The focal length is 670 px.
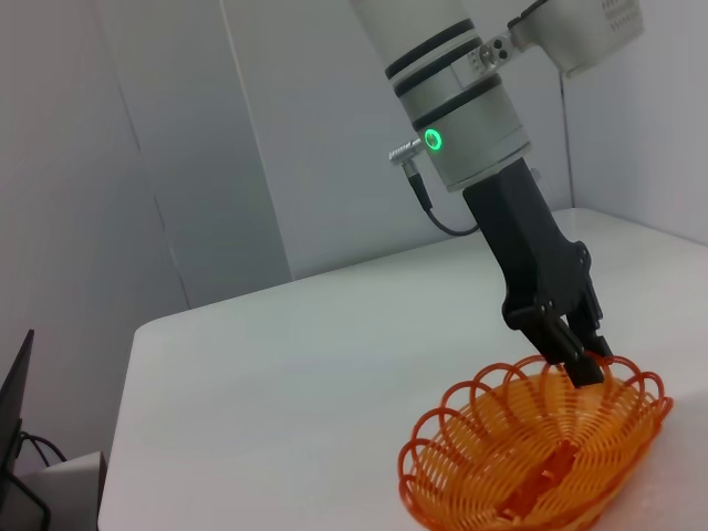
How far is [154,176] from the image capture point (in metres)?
1.119

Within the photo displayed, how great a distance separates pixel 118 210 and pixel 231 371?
0.603 meters

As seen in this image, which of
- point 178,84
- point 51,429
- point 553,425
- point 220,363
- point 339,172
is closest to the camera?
point 553,425

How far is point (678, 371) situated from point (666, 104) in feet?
1.017

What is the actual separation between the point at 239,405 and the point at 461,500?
0.236 metres

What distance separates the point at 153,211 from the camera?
1.139 meters

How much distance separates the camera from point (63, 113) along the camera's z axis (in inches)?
41.87

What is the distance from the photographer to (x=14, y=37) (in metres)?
1.017

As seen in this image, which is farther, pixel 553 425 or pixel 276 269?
pixel 276 269

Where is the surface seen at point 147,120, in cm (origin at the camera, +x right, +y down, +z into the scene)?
(-34.4, -23.7, 108.7)

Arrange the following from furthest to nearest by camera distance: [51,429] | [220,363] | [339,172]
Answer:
[51,429]
[339,172]
[220,363]

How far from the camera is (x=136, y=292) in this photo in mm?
1184

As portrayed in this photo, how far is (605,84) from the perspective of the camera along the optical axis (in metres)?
0.753

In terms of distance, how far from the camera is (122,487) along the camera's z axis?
19.20 inches

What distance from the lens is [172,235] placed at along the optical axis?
1.158 metres

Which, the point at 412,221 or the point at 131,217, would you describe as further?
the point at 131,217

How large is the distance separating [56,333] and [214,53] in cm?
55.6

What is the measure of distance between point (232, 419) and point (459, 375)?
0.613ft

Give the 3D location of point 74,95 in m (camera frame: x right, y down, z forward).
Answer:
(-0.447, -0.268, 1.057)

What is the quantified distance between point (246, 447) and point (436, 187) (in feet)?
1.510

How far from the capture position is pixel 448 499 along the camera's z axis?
39.2cm

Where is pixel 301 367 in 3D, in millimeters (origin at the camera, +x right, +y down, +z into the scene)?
(-54, 92, 610)

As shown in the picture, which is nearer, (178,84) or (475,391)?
(475,391)
